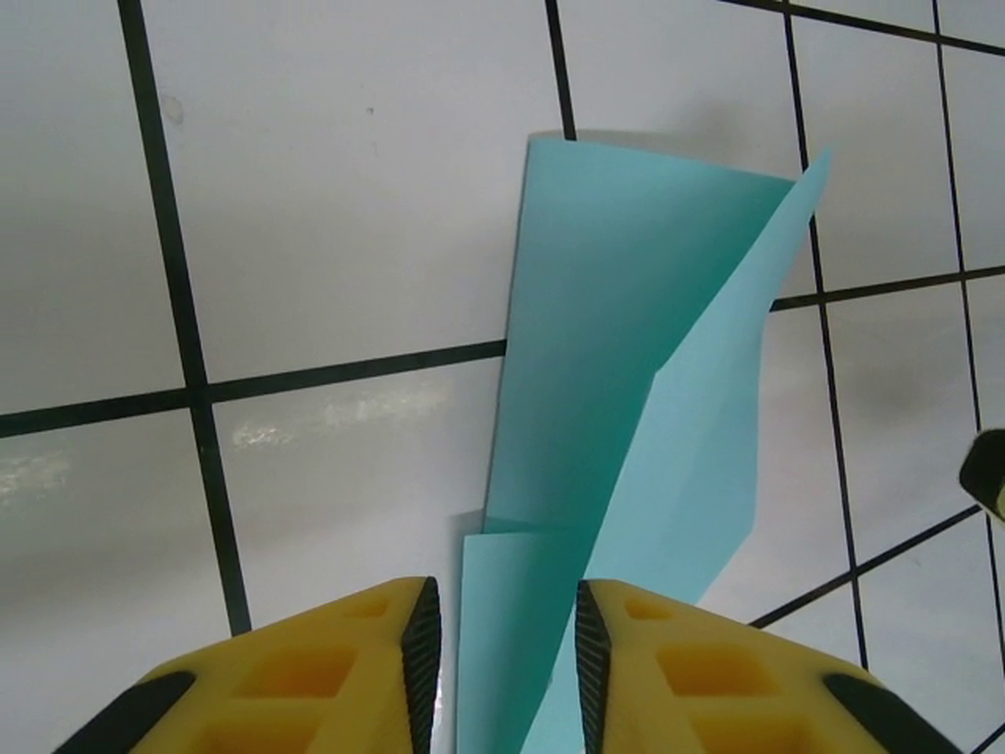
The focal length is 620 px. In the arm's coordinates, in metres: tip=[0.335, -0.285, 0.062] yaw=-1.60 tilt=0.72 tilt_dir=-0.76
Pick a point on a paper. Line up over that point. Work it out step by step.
Paper: at (654, 258)
Going straight down, the gripper lands at: (386, 543)
Offset right in the image: about 0.079 m
Offset up in the image: about 0.074 m
Image right, in the arm's axes = (cos(yaw), sin(yaw)) = (cos(-1.60), sin(-1.60)) = (-0.029, -1.000)
Image up, in the arm's axes = (-sin(yaw), cos(yaw)) = (1.000, -0.029)
Move = offset right * image right + offset up * image up = 0.079 * (-0.029, -1.000) + 0.074 * (1.000, -0.029) = (0.072, -0.081) m
New position = tip + move = (0.335, -0.285) + (0.072, -0.081) = (0.407, -0.366) m
Length of the move = sqrt(0.072^2 + (-0.081)^2) = 0.108 m
Lined up to begin with (within 0.02 m)? 0.108 >= 0.02, so no
